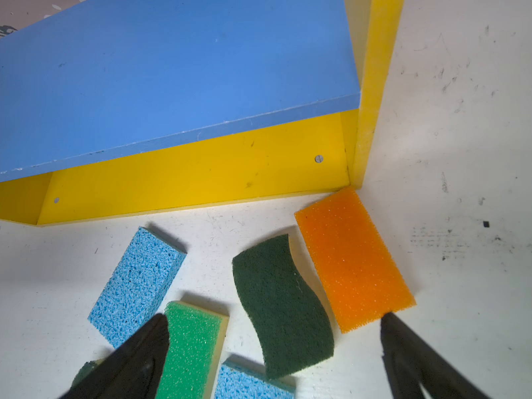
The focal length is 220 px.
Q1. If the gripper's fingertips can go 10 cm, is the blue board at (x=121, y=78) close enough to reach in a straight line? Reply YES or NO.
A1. NO

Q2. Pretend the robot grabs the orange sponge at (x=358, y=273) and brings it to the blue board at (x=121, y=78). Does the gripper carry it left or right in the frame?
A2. left

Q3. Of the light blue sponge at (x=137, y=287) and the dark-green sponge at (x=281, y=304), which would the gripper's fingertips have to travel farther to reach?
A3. light blue sponge

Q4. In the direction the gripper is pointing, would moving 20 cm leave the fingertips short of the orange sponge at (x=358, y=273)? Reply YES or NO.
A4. NO

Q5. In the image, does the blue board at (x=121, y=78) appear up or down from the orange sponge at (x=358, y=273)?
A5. up

